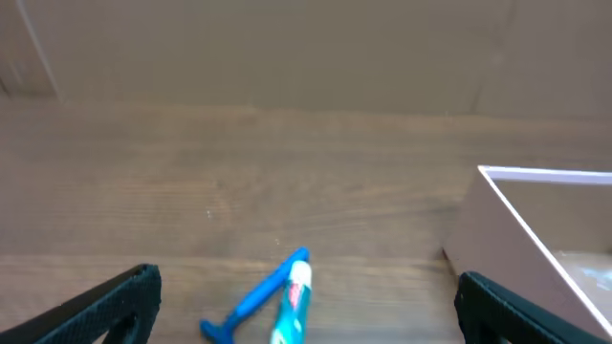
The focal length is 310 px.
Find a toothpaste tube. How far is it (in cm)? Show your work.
Position in the image: (290, 328)
Opposite edges: (281, 300), (307, 307)
Apparent span = √((307 - 281)² + (307 - 300)²) = 27 px
Physical span ≈ 2.1 cm
Depth = focal length · physical span / apparent span = 310 · 2.1 / 27 = 24.1 cm
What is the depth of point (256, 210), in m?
0.356
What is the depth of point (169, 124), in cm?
51.7
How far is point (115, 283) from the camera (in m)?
0.077
